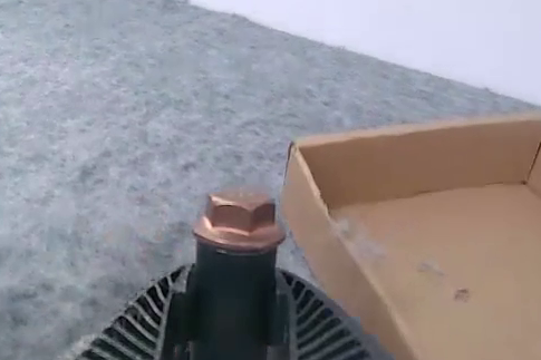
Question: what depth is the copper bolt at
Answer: 104 millimeters

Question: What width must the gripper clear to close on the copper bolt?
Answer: 17 millimeters

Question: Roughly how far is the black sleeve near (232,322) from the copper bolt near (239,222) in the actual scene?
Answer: 22 millimeters

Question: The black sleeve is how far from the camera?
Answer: 107 millimeters

